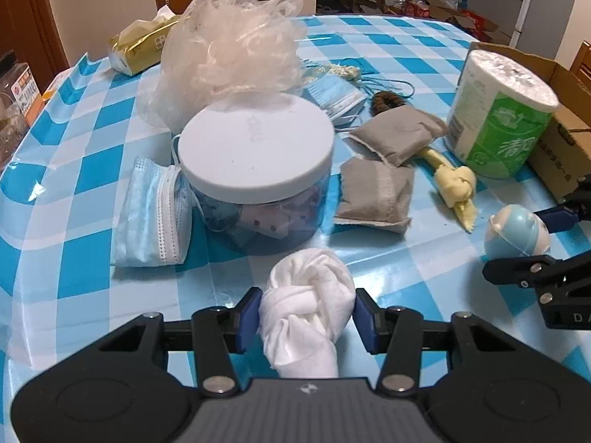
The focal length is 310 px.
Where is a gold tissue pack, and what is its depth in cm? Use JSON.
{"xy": [135, 48], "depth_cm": 35.5}
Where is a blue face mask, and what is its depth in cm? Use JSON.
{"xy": [153, 229], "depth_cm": 19.3}
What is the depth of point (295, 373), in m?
0.11
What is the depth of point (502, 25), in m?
2.90
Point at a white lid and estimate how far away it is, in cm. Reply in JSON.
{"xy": [254, 148], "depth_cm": 17.4}
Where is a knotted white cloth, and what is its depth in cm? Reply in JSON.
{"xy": [308, 299], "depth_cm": 13.5}
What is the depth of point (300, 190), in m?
0.17
